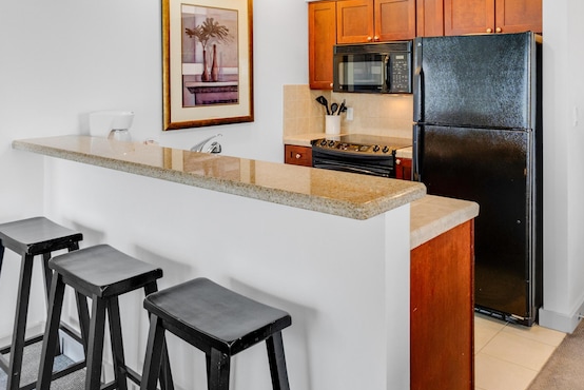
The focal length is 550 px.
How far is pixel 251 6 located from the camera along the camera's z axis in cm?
395

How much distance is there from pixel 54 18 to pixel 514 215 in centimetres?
267

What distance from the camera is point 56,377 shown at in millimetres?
2224

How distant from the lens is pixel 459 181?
321 cm

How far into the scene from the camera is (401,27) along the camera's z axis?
395cm

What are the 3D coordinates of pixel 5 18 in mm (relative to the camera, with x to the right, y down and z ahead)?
(-1359, -838, 2573)

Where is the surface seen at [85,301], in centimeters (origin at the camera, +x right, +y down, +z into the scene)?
(-91, 47, 241)

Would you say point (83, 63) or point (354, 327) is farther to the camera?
point (83, 63)

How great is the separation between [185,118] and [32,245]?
5.22 ft

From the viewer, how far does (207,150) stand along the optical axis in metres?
3.67

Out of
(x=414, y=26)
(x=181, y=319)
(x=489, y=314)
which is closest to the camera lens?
(x=181, y=319)

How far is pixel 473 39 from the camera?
3002mm

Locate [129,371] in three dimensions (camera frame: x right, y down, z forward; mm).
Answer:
(-649, 703, 2172)

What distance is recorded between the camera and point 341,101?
15.6 feet

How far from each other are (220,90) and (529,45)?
6.53 feet

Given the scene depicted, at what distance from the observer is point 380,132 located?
178 inches

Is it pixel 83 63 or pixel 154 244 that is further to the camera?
pixel 83 63

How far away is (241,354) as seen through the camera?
1880 mm

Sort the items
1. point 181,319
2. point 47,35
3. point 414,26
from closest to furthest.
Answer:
point 181,319 < point 47,35 < point 414,26

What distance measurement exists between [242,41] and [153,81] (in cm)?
85

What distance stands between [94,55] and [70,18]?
23 cm

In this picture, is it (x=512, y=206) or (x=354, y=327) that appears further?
(x=512, y=206)

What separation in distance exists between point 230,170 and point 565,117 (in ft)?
6.67
